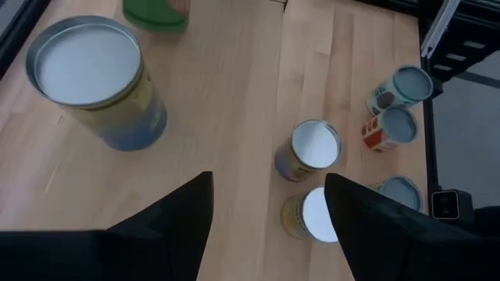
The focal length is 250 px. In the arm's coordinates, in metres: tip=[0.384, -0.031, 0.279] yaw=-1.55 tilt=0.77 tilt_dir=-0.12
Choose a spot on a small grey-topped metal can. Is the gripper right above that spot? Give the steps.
Small grey-topped metal can: pixel (407, 89)
Spot straight below the gripper: (243, 222)
Gap right in the image: about 0.261 m
Gap up in the image: about 0.209 m
Image right, in the arm's axes = (cos(yaw), sin(yaw)) = (cos(-1.55), sin(-1.55)) = (0.021, -1.000)
Image up, in the arm's axes = (-sin(yaw), cos(yaw)) = (1.000, 0.021)
Move = gap right * image right + gap up * image up = 0.261 * (0.021, -1.000) + 0.209 * (1.000, 0.021) = (0.214, -0.257) m
New position = tip + move = (0.384, -0.031) + (0.214, -0.257) = (0.598, -0.288) m
Length of the move = sqrt(0.214^2 + (-0.257)^2) = 0.334 m
Lined up (within 0.02 m)? 0.334 >= 0.02, so no
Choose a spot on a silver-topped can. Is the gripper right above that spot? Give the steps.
Silver-topped can: pixel (389, 131)
Spot straight below the gripper: (243, 222)
Gap right in the image: about 0.236 m
Gap up in the image: about 0.147 m
Image right, in the arm's axes = (cos(yaw), sin(yaw)) = (cos(-1.55), sin(-1.55)) = (0.021, -1.000)
Image up, in the arm's axes = (-sin(yaw), cos(yaw)) = (1.000, 0.021)
Move = gap right * image right + gap up * image up = 0.236 * (0.021, -1.000) + 0.147 * (1.000, 0.021) = (0.152, -0.233) m
New position = tip + move = (0.384, -0.031) + (0.152, -0.233) = (0.536, -0.264) m
Length of the move = sqrt(0.152^2 + (-0.233)^2) = 0.278 m
Lined up (within 0.02 m)? 0.278 >= 0.02, so no
